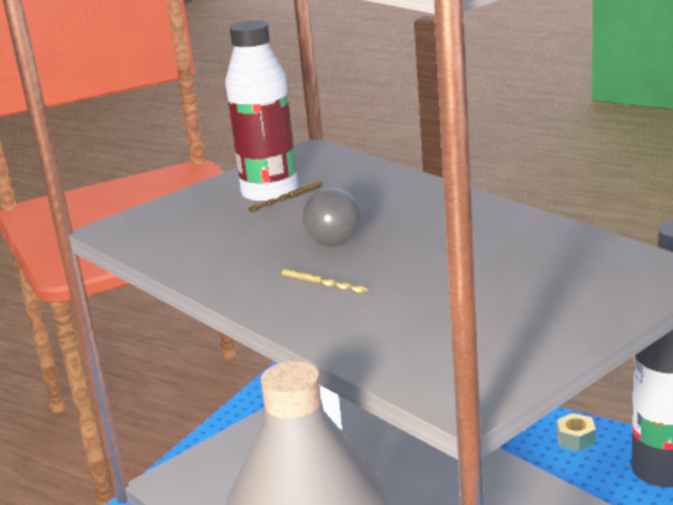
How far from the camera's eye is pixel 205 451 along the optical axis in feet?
3.48

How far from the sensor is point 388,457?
1024 mm

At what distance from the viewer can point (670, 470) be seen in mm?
961

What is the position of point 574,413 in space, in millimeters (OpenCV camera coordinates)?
(220, 149, 1052)

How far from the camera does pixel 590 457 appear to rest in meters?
1.02

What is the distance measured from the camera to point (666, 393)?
3.048ft

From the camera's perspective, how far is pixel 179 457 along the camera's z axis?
105.5 centimetres

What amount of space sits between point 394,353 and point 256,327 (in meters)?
0.10

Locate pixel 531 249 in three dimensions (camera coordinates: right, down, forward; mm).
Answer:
(139, -2, 818)

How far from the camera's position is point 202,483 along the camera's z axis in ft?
3.33

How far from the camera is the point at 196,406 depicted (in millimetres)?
2394

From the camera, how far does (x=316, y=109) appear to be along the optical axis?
1.05m

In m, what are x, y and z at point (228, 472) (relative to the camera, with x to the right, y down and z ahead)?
(-0.096, 0.196, 1.028)
